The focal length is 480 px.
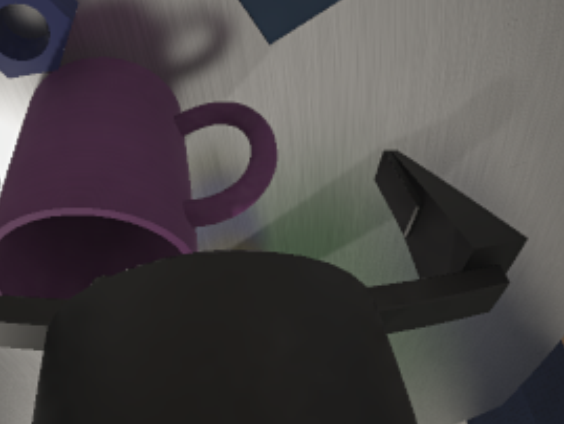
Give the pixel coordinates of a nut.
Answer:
[11,45]

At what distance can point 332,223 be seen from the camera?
0.308 m

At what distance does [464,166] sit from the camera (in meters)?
0.304

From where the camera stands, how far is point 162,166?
0.529ft

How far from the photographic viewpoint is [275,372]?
0.050 metres

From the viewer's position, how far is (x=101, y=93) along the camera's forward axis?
0.169 m

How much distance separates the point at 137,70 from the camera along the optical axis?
0.629ft

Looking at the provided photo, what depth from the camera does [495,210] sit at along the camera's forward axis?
354mm

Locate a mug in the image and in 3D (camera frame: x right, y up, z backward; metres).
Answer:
(112, 168), at (-0.053, 0.013, -0.143)

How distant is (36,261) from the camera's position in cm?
18.1
